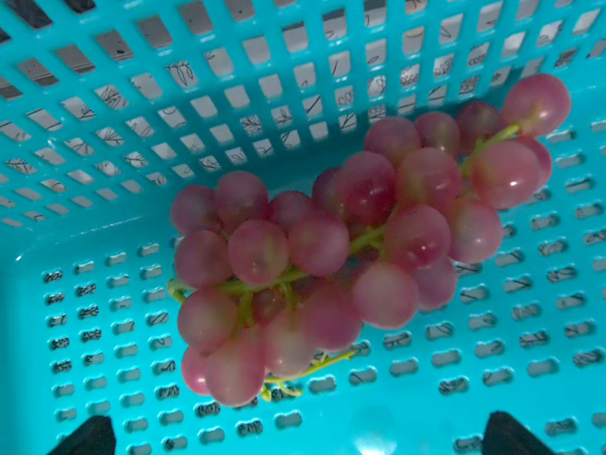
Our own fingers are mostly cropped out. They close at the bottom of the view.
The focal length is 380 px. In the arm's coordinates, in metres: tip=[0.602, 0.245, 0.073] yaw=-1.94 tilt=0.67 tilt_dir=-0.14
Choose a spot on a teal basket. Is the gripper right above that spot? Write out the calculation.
Teal basket: pixel (27, 53)
Where the gripper would land: (318, 389)
Gap right in the picture: about -0.062 m
Gap up in the picture: about 0.085 m
Picture right, in the arm's axes = (cos(yaw), sin(yaw)) = (cos(-1.94), sin(-1.94)) = (-0.361, -0.933)
Picture up, in the arm's axes = (-sin(yaw), cos(yaw)) = (0.933, -0.361)
Move = gap right * picture right + gap up * picture up = -0.062 * (-0.361, -0.933) + 0.085 * (0.933, -0.361) = (0.102, 0.027) m
Goal = tip + move = (0.602, 0.245) + (0.102, 0.027) = (0.704, 0.272) m
Length of the move = sqrt(0.102^2 + 0.027^2) = 0.106 m
Lined up (within 0.02 m)? 0.106 >= 0.02, so no
